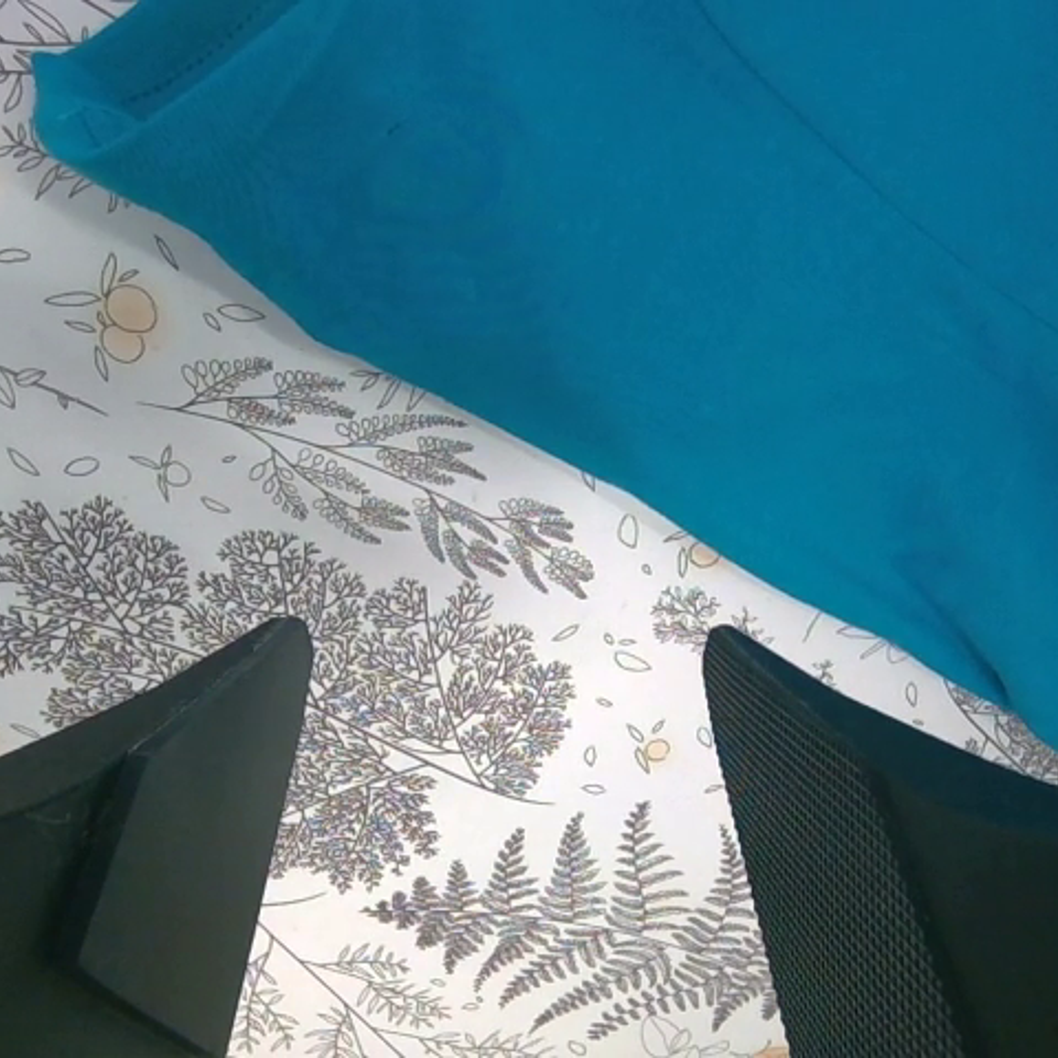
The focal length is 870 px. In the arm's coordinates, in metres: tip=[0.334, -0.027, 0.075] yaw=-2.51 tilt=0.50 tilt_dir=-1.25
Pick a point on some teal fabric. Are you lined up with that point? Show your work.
Teal fabric: pixel (856, 281)
Spot straight below the gripper: (459, 511)
Error right in the picture ≈ 0.085 m
Error up in the picture ≈ 0.055 m
Picture right, in the arm's axes = (cos(yaw), sin(yaw)) = (cos(-2.51), sin(-2.51)) = (-0.807, -0.590)
Picture up, in the arm's axes = (-sin(yaw), cos(yaw)) = (0.590, -0.807)
Move = error right * picture right + error up * picture up = 0.085 * (-0.807, -0.590) + 0.055 * (0.590, -0.807) = (-0.036, -0.095) m
Goal = tip + move = (0.334, -0.027) + (-0.036, -0.095) = (0.298, -0.122) m
Length of the move = sqrt((-0.036)^2 + (-0.095)^2) = 0.102 m
Lined up (within 0.02 m)? 0.102 >= 0.02, so no
